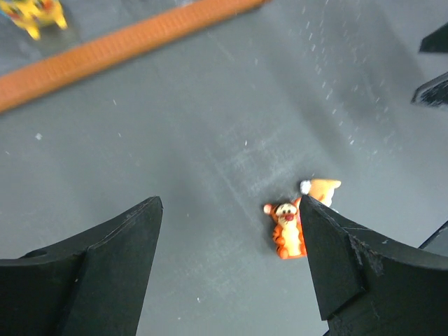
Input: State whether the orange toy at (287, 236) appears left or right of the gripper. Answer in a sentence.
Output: The side of the gripper that the orange toy at (287, 236) is on is the right.
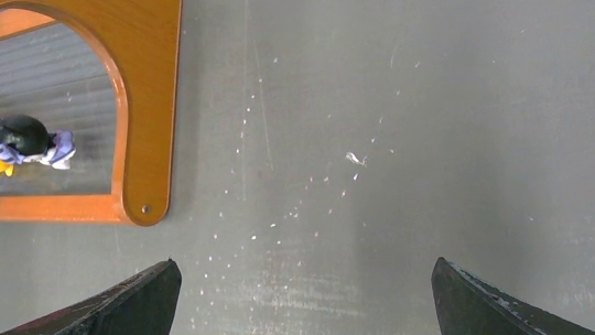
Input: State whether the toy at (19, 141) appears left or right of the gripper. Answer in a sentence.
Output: The side of the gripper that the toy at (19, 141) is on is the left.
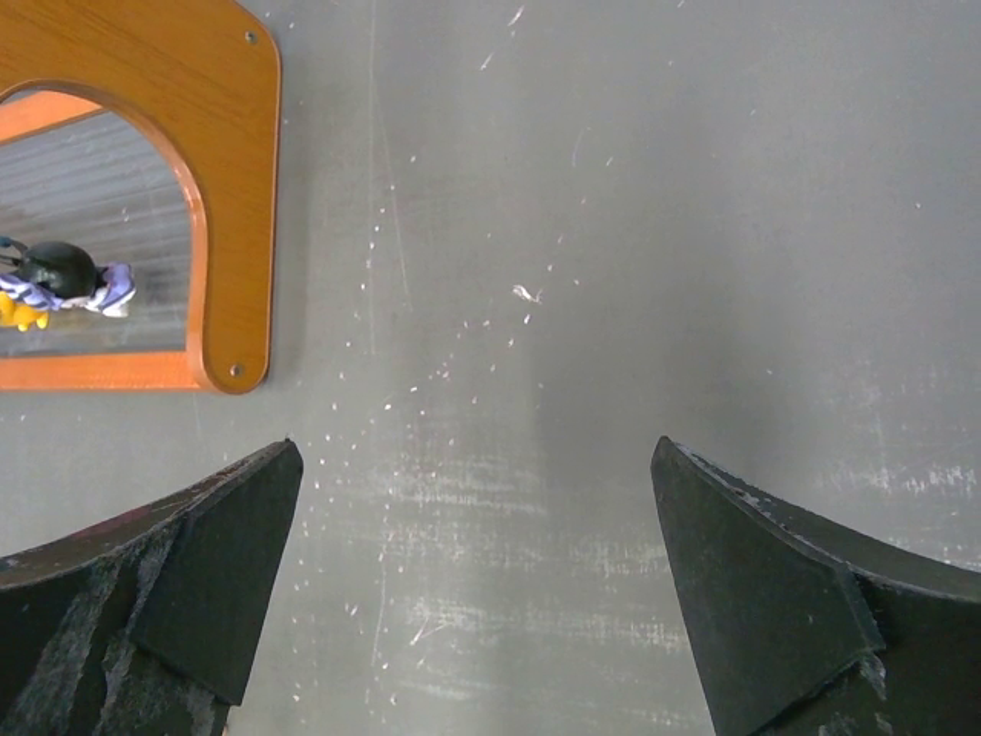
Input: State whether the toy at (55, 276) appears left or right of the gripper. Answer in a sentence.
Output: The side of the gripper that the toy at (55, 276) is on is the left.
